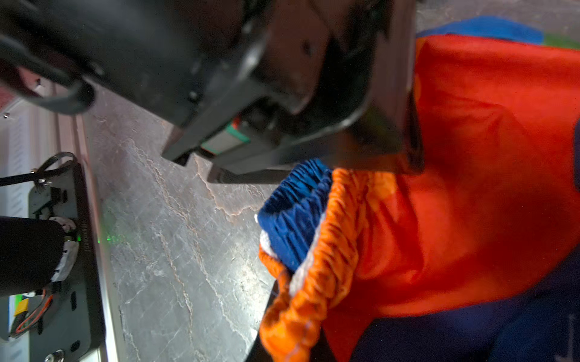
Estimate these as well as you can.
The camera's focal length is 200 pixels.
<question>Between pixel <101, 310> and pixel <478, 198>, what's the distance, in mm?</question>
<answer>Around 309 mm, point to point.</answer>
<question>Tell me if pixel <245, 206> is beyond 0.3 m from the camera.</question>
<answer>no</answer>
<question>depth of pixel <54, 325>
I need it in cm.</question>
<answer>18 cm from the camera.</answer>
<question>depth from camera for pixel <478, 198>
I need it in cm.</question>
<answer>The depth is 12 cm.</answer>
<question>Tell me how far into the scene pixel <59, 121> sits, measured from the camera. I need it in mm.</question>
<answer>It's 292 mm away.</answer>
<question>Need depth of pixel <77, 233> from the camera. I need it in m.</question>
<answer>The depth is 0.21 m.</answer>
